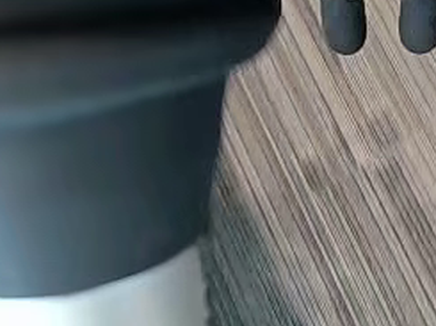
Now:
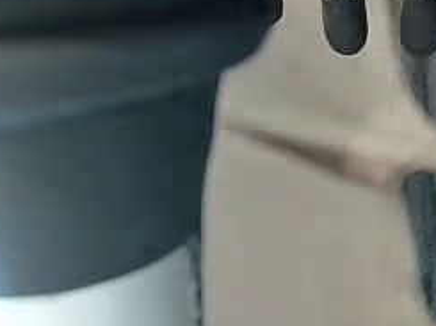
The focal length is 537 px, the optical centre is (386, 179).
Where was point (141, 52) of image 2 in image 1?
on the gripper
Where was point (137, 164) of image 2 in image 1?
on the gripper
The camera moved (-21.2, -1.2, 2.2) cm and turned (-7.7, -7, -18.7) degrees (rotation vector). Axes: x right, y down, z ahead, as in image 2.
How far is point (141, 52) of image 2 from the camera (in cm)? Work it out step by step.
Same point in image 1: it moves with the camera, so can't triangulate
Estimated depth ≈ 5.3 cm
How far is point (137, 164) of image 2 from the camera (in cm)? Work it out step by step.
Same point in image 1: it moves with the camera, so can't triangulate
Estimated depth ≈ 5.9 cm
